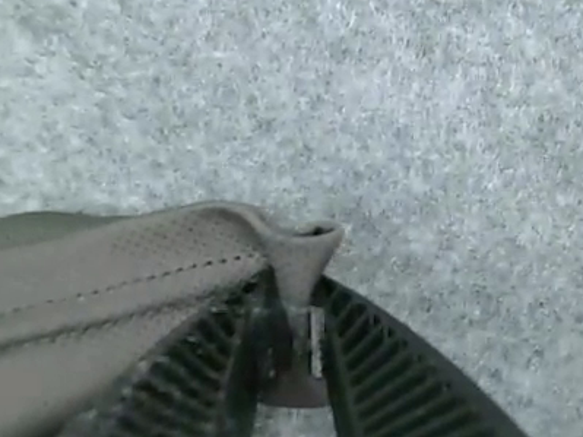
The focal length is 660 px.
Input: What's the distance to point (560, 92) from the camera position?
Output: Approx. 6.3 inches
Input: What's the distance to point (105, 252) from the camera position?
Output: Approx. 5.3 inches
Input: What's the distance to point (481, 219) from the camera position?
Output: Approx. 6.2 inches
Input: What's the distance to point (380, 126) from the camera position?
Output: Approx. 6.1 inches
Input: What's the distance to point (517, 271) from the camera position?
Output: Approx. 6.2 inches
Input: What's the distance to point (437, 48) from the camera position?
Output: Approx. 6.1 inches
